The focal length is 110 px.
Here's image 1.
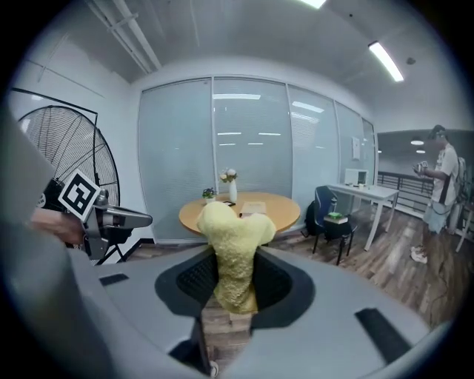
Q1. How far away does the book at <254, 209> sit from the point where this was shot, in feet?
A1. 2.3ft

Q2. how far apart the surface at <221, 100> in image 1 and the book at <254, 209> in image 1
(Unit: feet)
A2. 4.7ft

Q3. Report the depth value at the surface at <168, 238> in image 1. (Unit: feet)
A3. 4.8ft

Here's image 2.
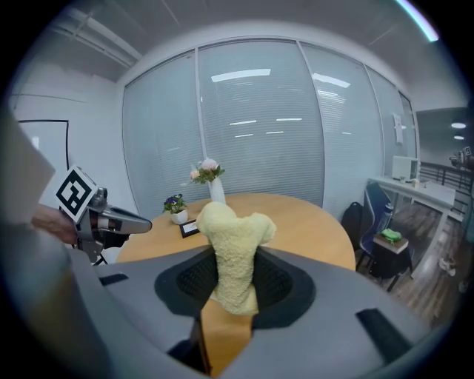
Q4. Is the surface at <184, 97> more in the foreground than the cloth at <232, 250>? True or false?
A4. False

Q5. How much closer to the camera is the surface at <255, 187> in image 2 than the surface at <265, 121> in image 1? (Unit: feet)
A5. 1.2ft

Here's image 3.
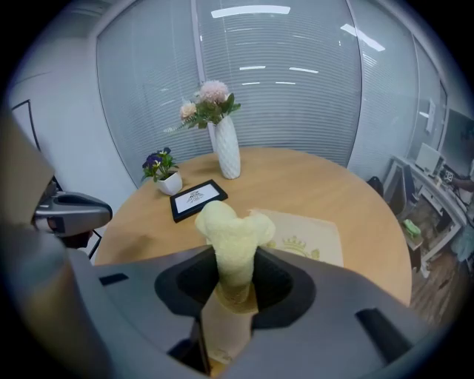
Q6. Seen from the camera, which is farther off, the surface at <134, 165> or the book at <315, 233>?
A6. The surface at <134, 165>

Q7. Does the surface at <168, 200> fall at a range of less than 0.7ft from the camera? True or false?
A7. False

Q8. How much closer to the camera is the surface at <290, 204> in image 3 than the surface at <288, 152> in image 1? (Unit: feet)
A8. 4.0ft

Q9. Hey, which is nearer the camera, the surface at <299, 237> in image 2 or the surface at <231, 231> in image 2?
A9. The surface at <231, 231> in image 2

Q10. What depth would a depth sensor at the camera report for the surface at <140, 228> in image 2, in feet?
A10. 0.6ft

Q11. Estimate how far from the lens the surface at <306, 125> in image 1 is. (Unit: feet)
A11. 4.8ft

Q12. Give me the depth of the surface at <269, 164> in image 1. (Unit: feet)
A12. 4.9ft

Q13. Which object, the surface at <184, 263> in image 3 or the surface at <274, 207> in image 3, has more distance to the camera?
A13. The surface at <274, 207> in image 3

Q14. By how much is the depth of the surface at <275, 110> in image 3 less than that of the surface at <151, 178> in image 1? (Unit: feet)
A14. 2.2ft

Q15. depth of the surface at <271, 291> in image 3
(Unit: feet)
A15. 0.2ft

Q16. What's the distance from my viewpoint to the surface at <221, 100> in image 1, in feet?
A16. 4.0ft

